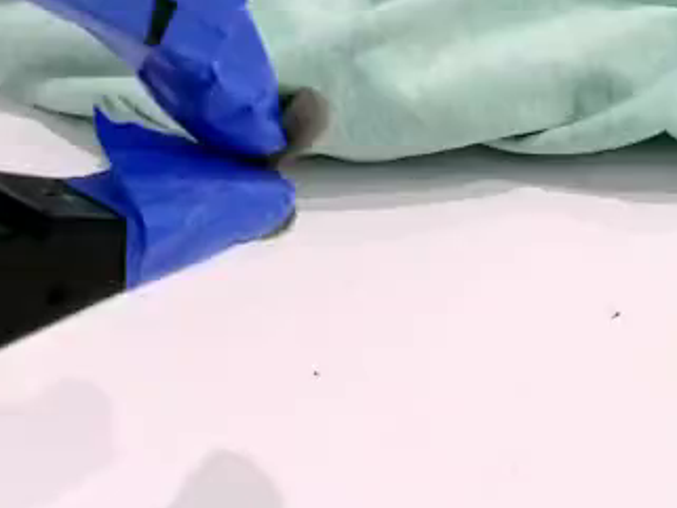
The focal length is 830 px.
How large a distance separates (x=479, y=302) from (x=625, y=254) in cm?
1.1

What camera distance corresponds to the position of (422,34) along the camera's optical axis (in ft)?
0.229

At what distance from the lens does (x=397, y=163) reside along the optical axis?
0.069 metres

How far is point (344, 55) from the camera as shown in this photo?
70 mm

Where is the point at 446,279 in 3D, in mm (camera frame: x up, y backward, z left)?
(-2, -58, -8)

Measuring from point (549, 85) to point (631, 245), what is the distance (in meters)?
0.015

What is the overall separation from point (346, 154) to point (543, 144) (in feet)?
0.052

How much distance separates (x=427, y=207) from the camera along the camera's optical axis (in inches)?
2.53

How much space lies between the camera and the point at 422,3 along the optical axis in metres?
0.071

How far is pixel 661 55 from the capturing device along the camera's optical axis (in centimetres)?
6.5

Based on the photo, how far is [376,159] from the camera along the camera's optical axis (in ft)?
0.224

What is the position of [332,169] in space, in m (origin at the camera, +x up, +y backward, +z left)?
(0.007, -0.070, 0.001)

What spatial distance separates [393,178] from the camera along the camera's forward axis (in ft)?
0.222

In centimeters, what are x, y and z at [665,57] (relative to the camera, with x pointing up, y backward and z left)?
(1.6, -6.5, -2.6)

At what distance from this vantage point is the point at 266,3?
80mm
